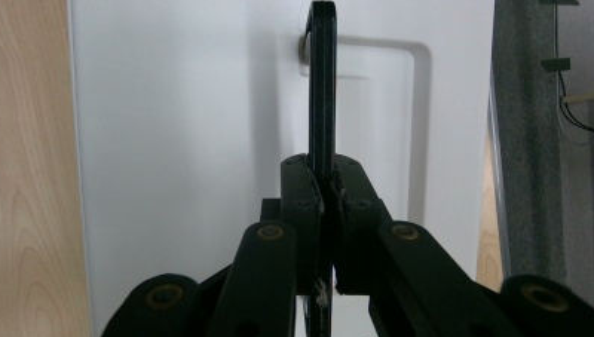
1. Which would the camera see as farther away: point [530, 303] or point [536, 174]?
point [536, 174]
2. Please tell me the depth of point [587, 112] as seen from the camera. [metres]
1.26 m
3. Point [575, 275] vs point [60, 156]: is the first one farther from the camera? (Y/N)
Y
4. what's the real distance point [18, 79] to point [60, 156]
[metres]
0.07 m
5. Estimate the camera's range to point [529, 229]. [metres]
1.22 m
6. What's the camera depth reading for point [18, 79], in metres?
0.25 m
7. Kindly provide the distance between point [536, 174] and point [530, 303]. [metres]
1.44 m
